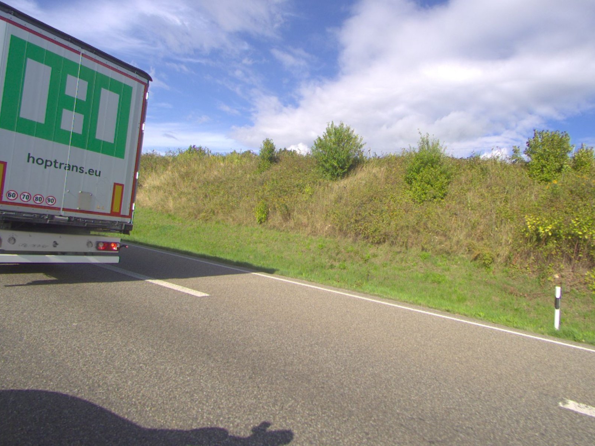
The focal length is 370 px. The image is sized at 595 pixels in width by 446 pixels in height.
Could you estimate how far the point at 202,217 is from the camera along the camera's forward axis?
22.3 m

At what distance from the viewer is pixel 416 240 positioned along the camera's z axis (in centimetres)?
1497

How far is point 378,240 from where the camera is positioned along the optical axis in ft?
52.5

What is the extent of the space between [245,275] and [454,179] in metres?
13.3

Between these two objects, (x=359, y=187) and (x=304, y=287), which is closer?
(x=304, y=287)

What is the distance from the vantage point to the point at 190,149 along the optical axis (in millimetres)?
41121

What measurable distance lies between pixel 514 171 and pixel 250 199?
47.2 ft

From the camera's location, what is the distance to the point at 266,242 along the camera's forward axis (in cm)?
1814

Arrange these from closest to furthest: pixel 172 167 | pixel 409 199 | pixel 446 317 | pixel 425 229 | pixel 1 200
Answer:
1. pixel 1 200
2. pixel 446 317
3. pixel 425 229
4. pixel 409 199
5. pixel 172 167

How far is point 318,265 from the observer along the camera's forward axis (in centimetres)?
1531

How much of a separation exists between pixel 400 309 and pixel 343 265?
266 inches

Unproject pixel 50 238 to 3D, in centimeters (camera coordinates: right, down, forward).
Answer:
(-412, 25, 641)

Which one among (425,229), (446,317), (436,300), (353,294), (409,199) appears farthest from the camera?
(409,199)

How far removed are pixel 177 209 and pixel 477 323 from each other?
20410 millimetres

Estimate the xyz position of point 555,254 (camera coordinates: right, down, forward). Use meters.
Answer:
(9.06, 1.07, 12.36)

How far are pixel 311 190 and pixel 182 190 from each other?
33.1ft

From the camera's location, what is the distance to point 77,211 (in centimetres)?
651

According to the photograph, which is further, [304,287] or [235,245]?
[235,245]

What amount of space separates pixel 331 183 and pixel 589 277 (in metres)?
14.5

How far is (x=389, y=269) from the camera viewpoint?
555 inches

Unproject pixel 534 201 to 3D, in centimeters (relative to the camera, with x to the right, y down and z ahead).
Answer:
(1039, -91, 1554)

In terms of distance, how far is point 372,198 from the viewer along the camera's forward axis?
1790 centimetres

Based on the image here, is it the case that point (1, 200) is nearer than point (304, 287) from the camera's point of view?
Yes
